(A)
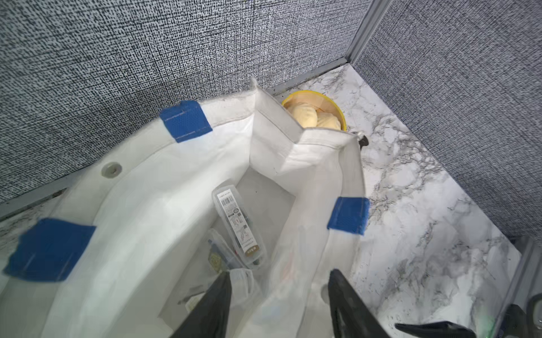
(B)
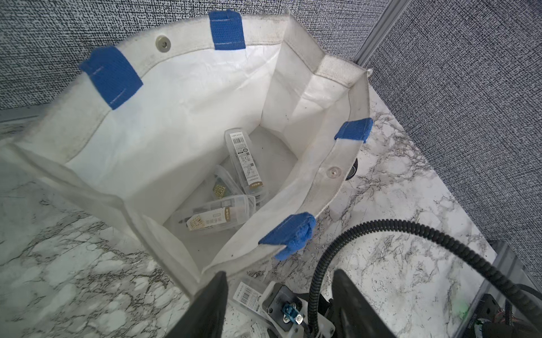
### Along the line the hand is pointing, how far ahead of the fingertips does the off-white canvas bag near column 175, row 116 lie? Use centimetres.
19.1

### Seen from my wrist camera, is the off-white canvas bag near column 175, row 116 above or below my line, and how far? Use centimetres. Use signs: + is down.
-3.7

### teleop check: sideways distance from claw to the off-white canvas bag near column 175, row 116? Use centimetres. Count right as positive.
-13.3

